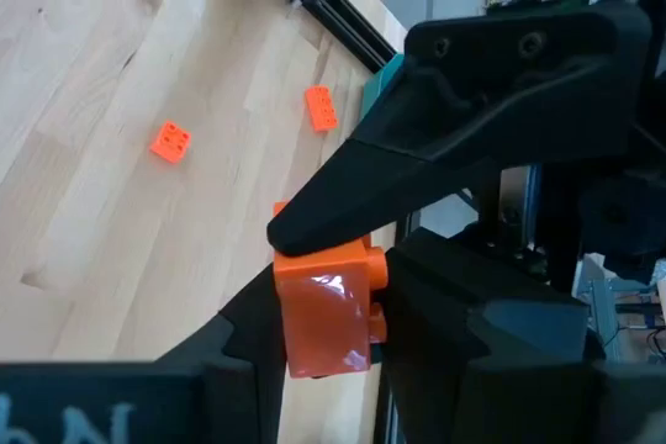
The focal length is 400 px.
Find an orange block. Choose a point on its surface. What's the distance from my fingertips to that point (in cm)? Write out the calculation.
Where the fingertips would meet: at (322, 287), depth: about 10.9 cm
Orange block: at (170, 142), depth: about 42.9 cm
Ahead = object depth - fingertip depth = 42.9 - 10.9 = 32.0 cm
Right of the fingertips: about -13.1 cm
Down from the fingertips: about -10.0 cm
Straight-line distance = sqrt(ahead^2 + right^2 + down^2) = sqrt(32.0^2 + (-13.1)^2 + (-10.0)^2) = 36.0 cm
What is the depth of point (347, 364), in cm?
9.3
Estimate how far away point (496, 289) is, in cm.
11.8
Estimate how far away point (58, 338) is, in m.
0.342
